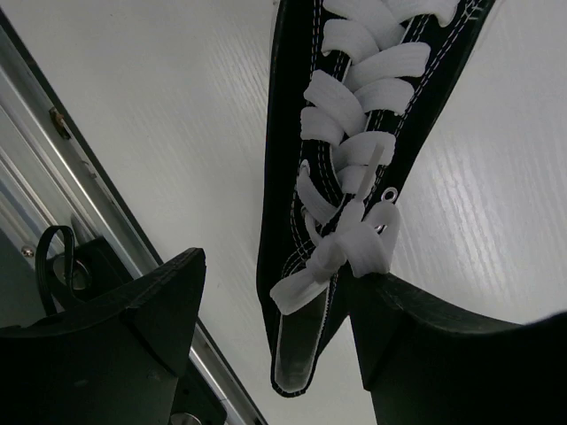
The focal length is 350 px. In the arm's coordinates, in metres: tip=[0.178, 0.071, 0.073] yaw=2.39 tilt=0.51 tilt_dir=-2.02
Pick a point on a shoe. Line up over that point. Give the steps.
Shoe: pixel (365, 71)
Going straight down, the gripper lands at: (294, 201)
Offset right in the image: about 0.034 m
Offset up in the image: about 0.073 m
Image right, in the arm's axes = (cos(yaw), sin(yaw)) = (cos(2.39), sin(2.39)) = (-0.731, 0.683)
Image up, in the arm's axes = (-sin(yaw), cos(yaw)) = (-0.683, -0.731)
Move = offset right * image right + offset up * image up = 0.034 * (-0.731, 0.683) + 0.073 * (-0.683, -0.731) = (-0.075, -0.030) m
Target = tip + move = (0.178, 0.071) + (-0.075, -0.030) = (0.103, 0.041) m
Distance to move = sqrt((-0.075)^2 + (-0.030)^2) = 0.081 m
Already lined up (within 0.02 m)? 0.081 >= 0.02, so no
